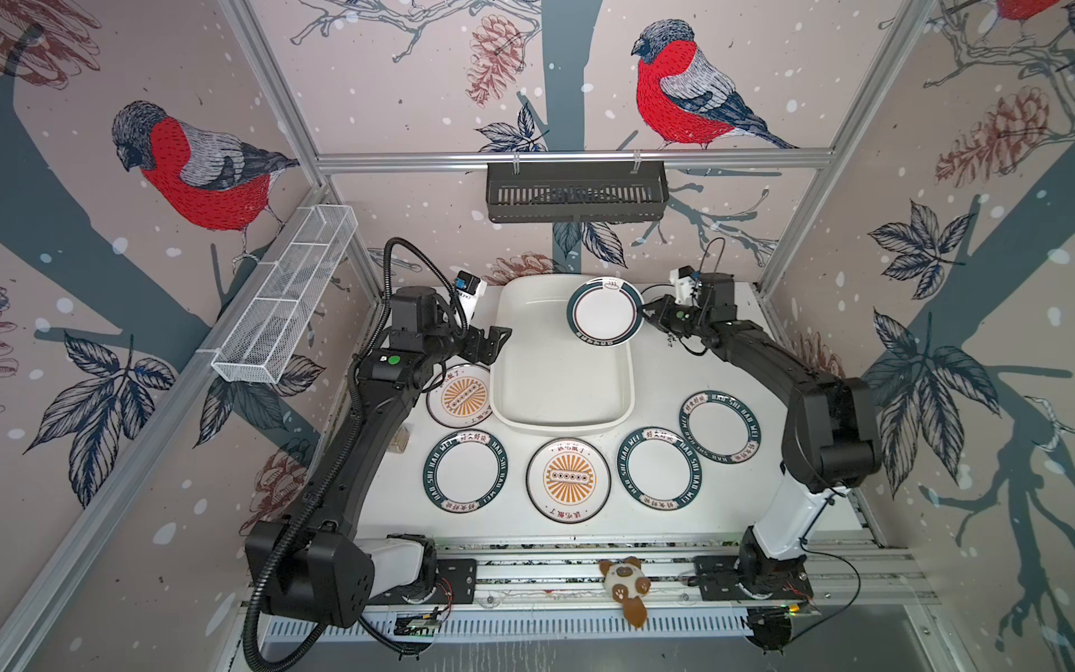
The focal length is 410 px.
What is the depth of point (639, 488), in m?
0.851
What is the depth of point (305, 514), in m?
0.403
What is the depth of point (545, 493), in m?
0.851
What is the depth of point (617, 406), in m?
0.970
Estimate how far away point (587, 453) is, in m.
0.898
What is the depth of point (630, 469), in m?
0.884
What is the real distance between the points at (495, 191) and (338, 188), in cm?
40.3
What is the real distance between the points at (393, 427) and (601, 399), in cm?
53.3
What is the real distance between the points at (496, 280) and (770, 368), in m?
0.844
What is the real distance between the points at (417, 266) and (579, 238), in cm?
49.1
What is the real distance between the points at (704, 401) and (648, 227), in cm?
48.6
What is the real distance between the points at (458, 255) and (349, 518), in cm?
86.0
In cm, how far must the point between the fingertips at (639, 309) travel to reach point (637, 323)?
3.9
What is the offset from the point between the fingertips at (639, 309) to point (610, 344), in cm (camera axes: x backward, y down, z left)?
3.0, 7.8, 7.0
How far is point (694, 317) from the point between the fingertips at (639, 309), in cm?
15.8
